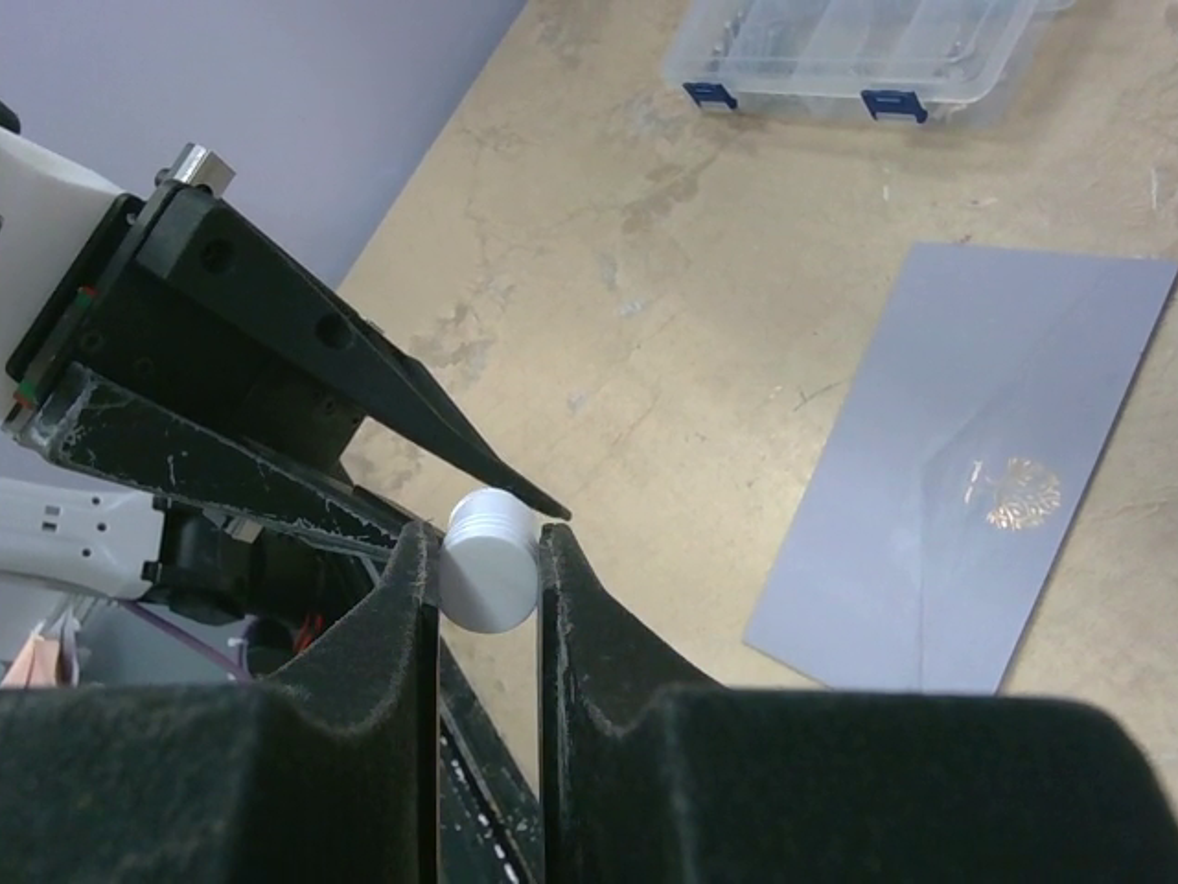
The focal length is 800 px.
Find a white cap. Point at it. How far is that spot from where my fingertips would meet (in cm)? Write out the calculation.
Where the fingertips would meet: at (492, 594), depth ≈ 14.8 cm
White cap: at (490, 538), depth ≈ 14.0 cm
Forward = object depth - fingertip depth = 14.0 - 14.8 = -0.8 cm
Right of the fingertips ≈ 0.0 cm
Down from the fingertips ≈ -1.1 cm
Distance = sqrt(forward^2 + right^2 + down^2) = sqrt((-0.8)^2 + 0.0^2 + (-1.1)^2) = 1.4 cm
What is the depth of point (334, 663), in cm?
9.1
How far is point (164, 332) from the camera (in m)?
0.188
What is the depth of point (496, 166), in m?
0.659
